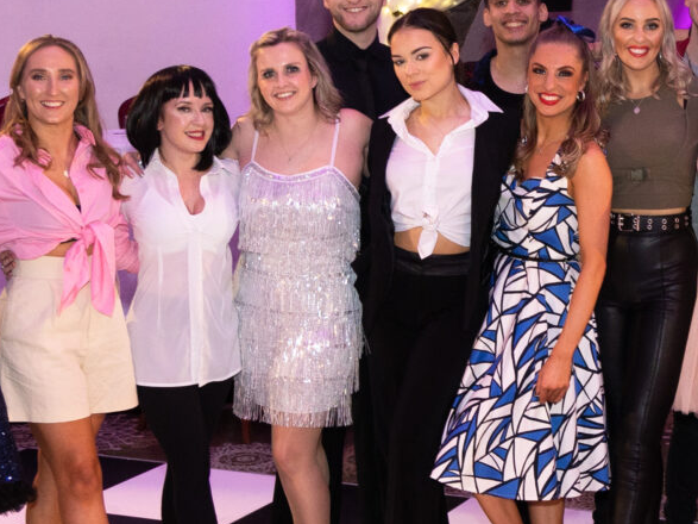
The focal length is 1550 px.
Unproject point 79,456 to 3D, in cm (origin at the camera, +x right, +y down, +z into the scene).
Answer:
(-56, 42, 346)

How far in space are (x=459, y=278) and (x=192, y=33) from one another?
3243 mm

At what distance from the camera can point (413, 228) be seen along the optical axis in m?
3.46

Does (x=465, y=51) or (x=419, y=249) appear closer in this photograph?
(x=419, y=249)

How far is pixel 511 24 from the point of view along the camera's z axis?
3863mm

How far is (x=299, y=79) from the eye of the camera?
11.6 ft

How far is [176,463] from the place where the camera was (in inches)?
142

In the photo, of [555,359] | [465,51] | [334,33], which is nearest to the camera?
[555,359]

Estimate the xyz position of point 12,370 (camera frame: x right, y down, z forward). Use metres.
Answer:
(-0.68, 0.23, 3.40)

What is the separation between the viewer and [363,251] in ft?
11.8

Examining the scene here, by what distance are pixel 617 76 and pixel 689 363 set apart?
0.66 metres

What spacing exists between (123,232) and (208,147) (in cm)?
28

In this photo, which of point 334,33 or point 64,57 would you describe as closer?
point 64,57

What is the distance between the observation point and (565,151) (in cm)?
334

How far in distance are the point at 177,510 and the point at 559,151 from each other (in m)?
1.20

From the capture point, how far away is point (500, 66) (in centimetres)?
388

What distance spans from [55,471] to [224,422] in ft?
7.44

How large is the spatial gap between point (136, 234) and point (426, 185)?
25.1 inches

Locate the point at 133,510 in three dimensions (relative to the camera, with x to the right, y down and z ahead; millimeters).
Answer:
(-621, 734, 4767)

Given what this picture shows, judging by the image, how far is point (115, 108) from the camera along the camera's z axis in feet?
21.3

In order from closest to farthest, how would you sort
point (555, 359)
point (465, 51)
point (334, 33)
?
point (555, 359)
point (334, 33)
point (465, 51)

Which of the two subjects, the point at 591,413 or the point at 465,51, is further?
the point at 465,51

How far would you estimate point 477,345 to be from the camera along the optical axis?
3.49 m
